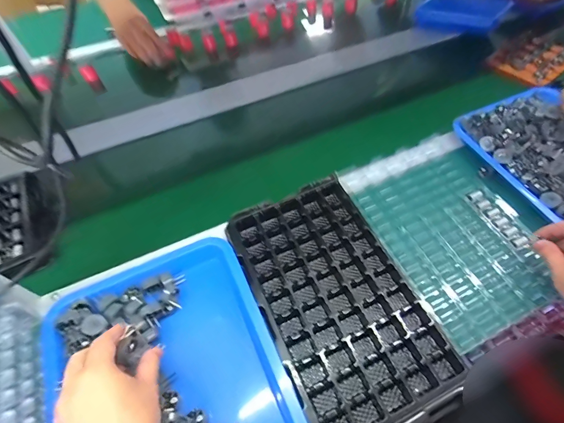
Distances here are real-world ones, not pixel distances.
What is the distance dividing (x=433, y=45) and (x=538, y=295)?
895 mm

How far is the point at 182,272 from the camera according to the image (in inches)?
20.09

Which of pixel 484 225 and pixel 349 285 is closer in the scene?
pixel 349 285

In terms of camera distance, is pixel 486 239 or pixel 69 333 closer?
pixel 69 333

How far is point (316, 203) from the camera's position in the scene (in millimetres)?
565

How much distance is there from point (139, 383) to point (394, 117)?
150.7 centimetres

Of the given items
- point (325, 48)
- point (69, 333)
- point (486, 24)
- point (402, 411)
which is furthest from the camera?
point (325, 48)

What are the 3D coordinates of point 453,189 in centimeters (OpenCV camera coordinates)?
(30.2, -3.9, 56.7)

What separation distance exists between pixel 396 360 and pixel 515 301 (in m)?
0.189

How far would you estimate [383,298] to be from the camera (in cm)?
45.5

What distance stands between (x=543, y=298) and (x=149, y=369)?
0.521 m

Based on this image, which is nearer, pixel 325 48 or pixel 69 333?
pixel 69 333

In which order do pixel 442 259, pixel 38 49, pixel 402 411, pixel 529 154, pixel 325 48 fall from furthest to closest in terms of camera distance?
pixel 325 48 > pixel 38 49 > pixel 529 154 > pixel 442 259 > pixel 402 411

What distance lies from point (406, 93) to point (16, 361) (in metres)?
1.458

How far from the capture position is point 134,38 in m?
0.834

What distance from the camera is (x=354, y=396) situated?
0.403 meters

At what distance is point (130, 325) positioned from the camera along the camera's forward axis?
452 millimetres

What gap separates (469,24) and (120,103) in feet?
3.329

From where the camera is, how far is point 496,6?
33.00 inches

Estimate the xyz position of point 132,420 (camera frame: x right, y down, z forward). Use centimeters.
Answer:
(-13.9, 19.6, 32.2)

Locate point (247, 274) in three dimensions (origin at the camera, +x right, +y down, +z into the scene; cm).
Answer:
(-4.8, 9.1, 48.3)

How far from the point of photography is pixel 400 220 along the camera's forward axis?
546 millimetres

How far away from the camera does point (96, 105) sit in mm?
1005
